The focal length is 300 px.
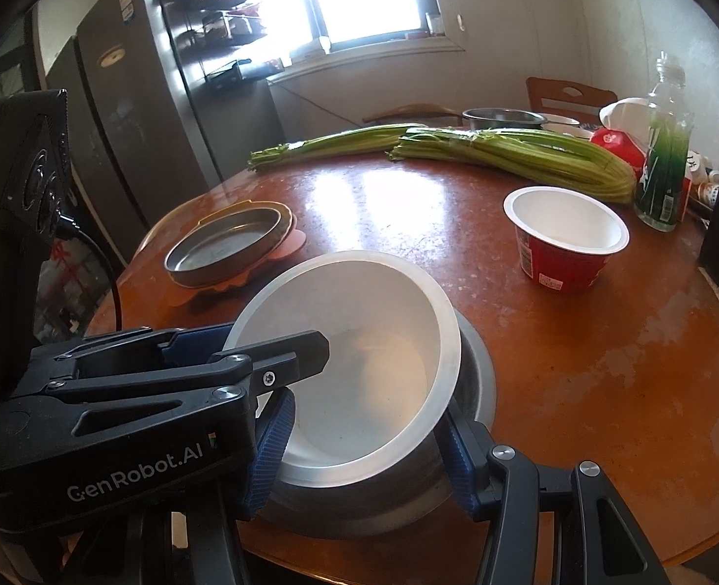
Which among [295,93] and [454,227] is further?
[295,93]

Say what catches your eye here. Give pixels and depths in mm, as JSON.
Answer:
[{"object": "red paper cup", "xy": [562, 264], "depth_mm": 181}, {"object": "white bowl", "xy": [351, 313], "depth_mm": 163}, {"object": "shallow steel plate", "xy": [224, 244], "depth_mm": 331}, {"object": "grey metal bowl", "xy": [479, 381], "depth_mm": 124}]

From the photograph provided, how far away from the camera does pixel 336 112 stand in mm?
1275

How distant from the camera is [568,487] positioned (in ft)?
0.180

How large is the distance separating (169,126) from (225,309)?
3.026 feet

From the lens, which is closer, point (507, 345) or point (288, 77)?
point (507, 345)

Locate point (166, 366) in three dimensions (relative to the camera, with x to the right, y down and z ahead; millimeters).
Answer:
(-90, 33, 117)

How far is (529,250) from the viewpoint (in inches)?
7.93

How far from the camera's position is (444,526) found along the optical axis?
11.2 centimetres

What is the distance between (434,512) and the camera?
0.390 ft

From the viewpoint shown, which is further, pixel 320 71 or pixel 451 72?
pixel 320 71

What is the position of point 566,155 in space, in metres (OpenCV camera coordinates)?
(0.272, -0.189, 0.305)

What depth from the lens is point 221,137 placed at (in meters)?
0.945

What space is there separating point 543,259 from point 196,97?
1.135 metres

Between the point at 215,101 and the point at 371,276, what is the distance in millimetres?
1158

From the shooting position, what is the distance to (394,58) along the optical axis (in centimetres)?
104.6

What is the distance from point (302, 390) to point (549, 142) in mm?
428

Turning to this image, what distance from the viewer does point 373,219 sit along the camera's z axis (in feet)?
1.130
